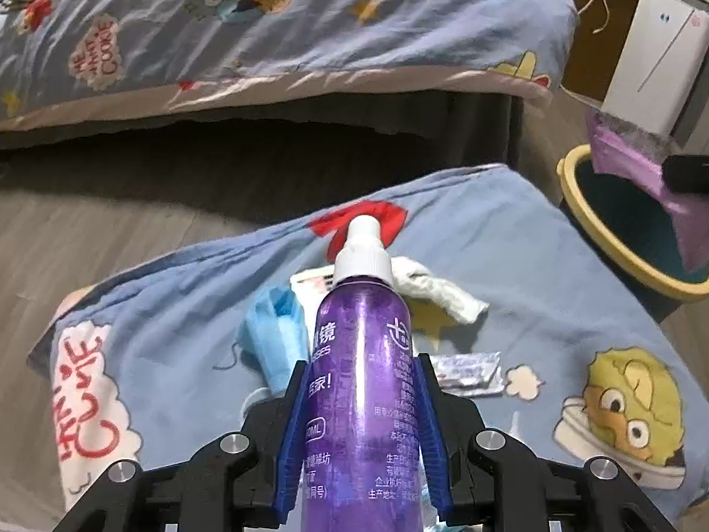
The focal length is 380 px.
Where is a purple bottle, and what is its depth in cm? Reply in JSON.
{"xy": [362, 514], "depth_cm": 7.4}
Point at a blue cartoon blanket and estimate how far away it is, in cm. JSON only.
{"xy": [214, 9], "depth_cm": 47.0}
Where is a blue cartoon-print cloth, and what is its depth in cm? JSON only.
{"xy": [138, 357], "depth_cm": 24.5}
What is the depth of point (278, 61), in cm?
50.1
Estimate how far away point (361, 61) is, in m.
0.464
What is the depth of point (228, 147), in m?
0.799
